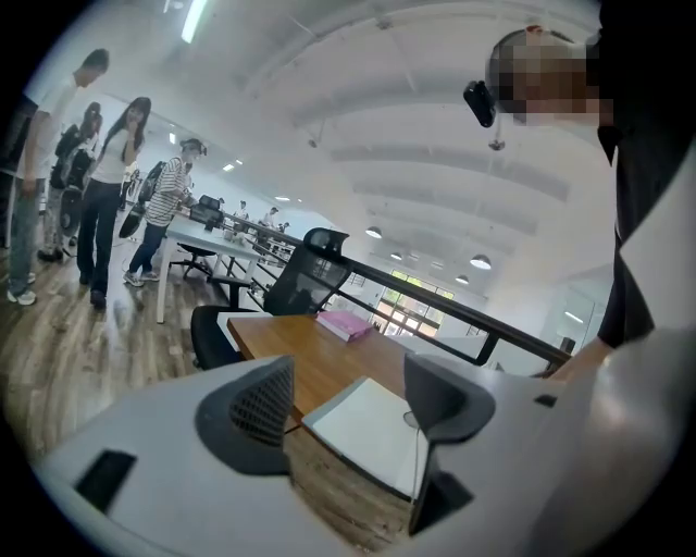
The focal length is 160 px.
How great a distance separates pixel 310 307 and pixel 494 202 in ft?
13.964

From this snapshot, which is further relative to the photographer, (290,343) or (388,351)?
(388,351)

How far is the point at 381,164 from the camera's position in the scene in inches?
136.87

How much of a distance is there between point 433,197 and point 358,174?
7.151ft

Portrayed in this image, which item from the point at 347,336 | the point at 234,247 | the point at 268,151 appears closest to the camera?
the point at 347,336

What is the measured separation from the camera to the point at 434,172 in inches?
115.01

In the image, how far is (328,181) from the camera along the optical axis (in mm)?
4374

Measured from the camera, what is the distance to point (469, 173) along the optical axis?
2.431m

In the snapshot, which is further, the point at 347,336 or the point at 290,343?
the point at 347,336

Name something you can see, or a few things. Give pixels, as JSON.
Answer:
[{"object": "notebook", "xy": [364, 430]}]

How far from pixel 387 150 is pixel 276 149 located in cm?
248.5

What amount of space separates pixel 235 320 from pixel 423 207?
508.7 cm

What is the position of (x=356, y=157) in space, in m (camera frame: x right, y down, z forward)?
(0.204, -3.024, 3.605)

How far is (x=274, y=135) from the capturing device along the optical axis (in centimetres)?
273.6

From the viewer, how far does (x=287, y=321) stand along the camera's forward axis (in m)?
0.498

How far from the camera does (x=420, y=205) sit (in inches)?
167.80

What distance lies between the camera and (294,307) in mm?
891

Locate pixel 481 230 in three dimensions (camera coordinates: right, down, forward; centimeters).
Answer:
(371.5, -129.7, 374.3)
